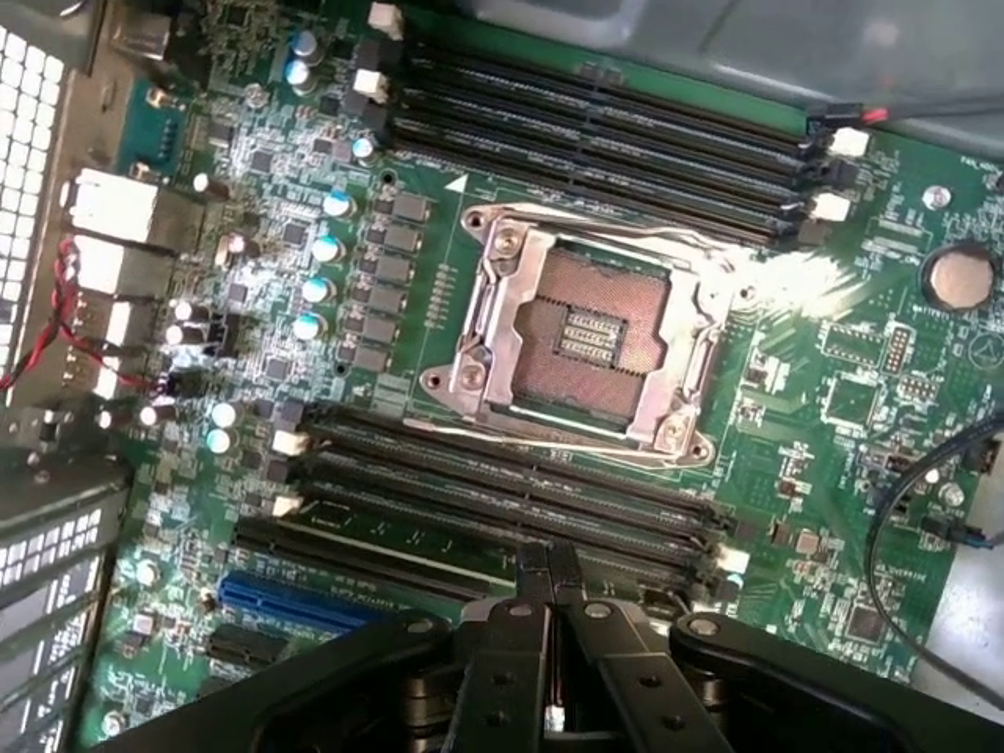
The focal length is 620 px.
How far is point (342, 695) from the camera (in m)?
0.087
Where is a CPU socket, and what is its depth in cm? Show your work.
Location: (593, 325)
Edge pixels: (470, 308), (714, 355)
Span in pixels = √((714 - 470)² + (355 - 308)²) = 248 px
True span ≈ 8.2 cm
Depth = focal length × true span / span in pixels = 620 × 8.2 / 248 = 20.5 cm
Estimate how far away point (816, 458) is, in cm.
20.9
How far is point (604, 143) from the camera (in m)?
0.202
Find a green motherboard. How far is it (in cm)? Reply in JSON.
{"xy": [841, 375], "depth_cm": 20.7}
